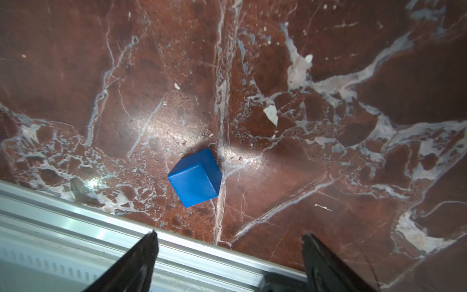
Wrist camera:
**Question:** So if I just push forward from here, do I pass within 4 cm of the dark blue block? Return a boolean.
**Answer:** true

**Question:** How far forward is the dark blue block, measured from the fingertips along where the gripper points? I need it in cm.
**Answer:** approximately 3.8 cm

